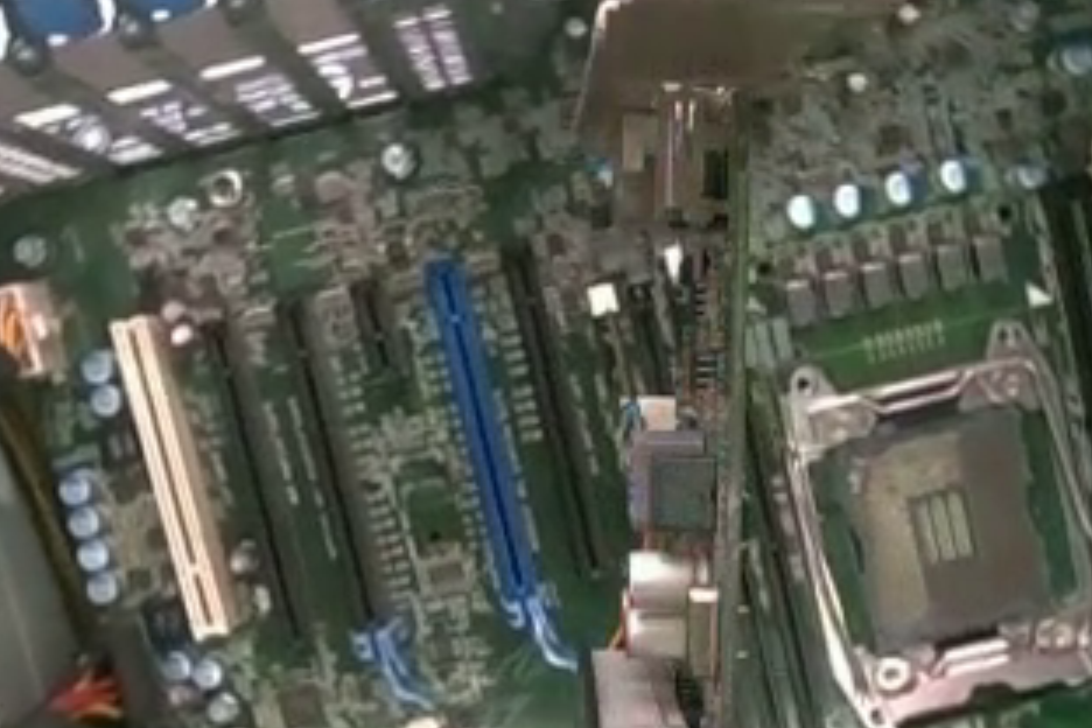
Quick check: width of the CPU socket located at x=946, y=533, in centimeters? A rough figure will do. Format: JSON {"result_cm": 8}
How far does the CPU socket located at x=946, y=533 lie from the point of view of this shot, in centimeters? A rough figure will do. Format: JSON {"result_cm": 38}
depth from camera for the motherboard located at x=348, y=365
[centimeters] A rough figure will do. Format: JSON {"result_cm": 37}
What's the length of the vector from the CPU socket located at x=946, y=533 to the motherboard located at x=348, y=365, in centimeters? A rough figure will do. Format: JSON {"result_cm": 17}
